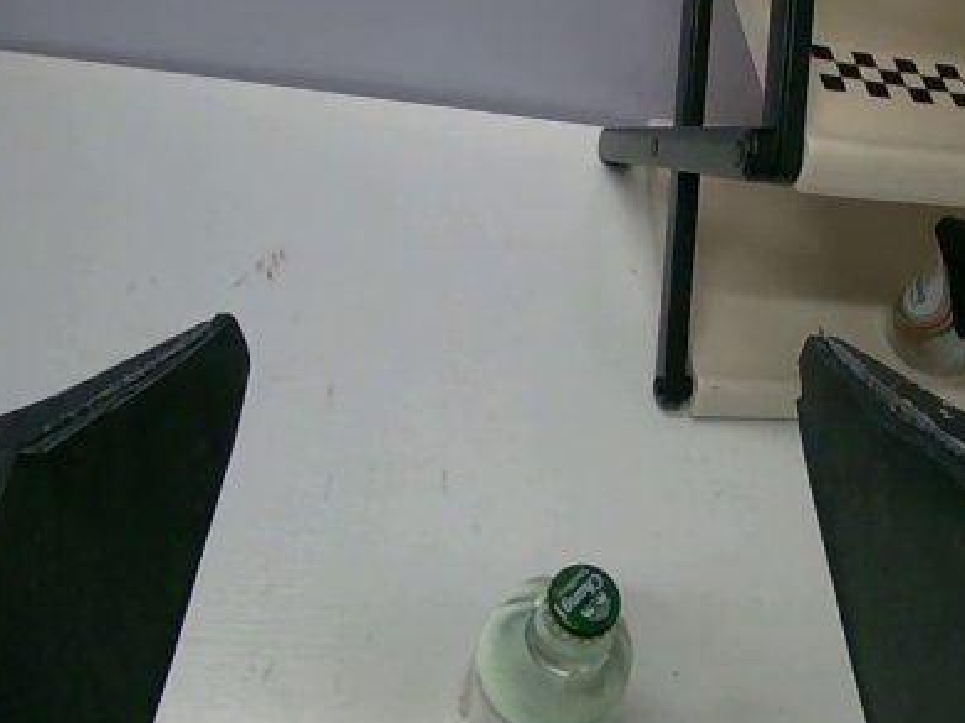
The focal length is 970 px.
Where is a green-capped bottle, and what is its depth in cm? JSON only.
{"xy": [548, 677], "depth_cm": 36.7}
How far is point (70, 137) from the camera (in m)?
0.671
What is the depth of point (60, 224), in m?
0.623
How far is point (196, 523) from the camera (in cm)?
13.2
